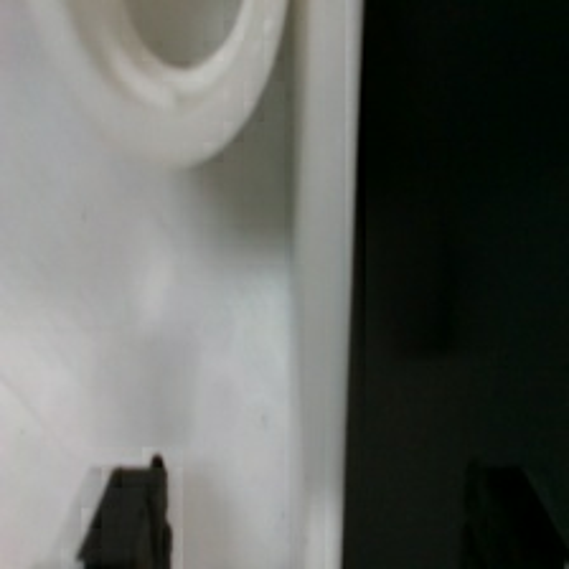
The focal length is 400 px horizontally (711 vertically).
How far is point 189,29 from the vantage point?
0.084 metres

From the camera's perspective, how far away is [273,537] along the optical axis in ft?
0.371

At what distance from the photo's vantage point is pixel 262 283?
0.318 feet
